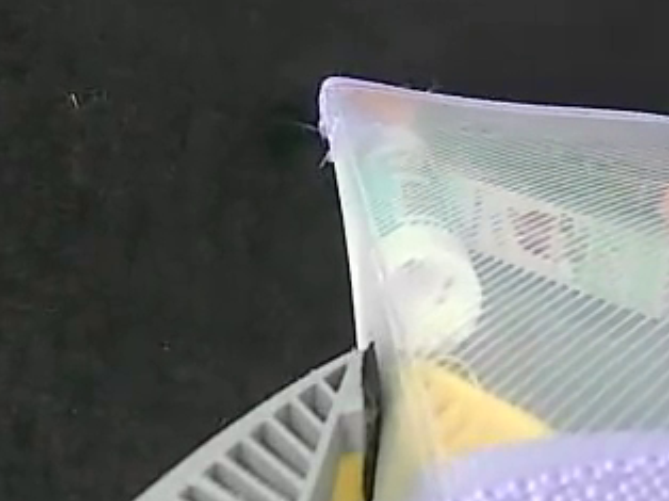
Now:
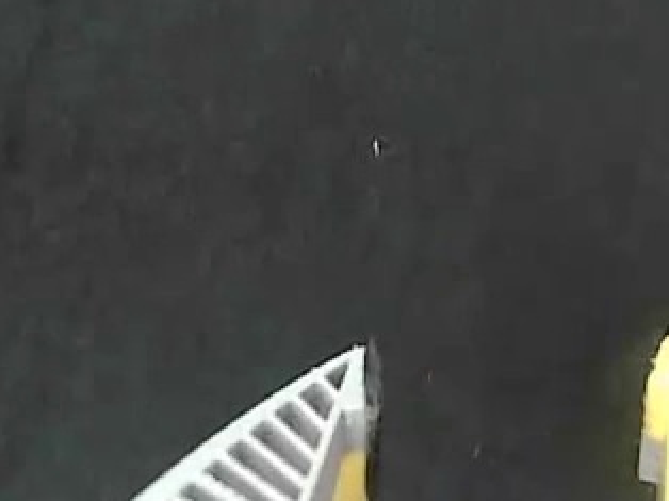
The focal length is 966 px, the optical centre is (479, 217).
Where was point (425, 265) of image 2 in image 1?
[136, 219]
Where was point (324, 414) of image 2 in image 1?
on the gripper
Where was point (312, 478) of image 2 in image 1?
on the gripper
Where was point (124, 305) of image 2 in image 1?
out of view
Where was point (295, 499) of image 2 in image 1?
on the gripper
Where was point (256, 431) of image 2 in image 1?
on the gripper
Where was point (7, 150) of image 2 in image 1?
out of view
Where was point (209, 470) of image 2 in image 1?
on the gripper
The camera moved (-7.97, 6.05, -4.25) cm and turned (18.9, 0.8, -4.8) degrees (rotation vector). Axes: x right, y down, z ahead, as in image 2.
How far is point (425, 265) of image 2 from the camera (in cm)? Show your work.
In image 1: (136, 219)
Lens distortion: small
Corrected for the turn = (136, 219) rotated by (-18.9, -0.8, 4.8) degrees = (89, 518)
Disparity in x = 89 - 425 = -336 px
Pixels from centre = 89 - 479 = -390 px
Depth = (focal length × move right - pixels from centre × move ahead) / disparity = (966 × (-7.97) - (-390) × (-4.25)) / (-336) = (-7699.02 - 1657.5) / (-336) = -9356.52 / (-336) = 27.8 cm
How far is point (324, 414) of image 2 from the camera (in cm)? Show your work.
In image 1: it moves with the camera, so can't triangulate
Estimated depth ≈ 12.4 cm
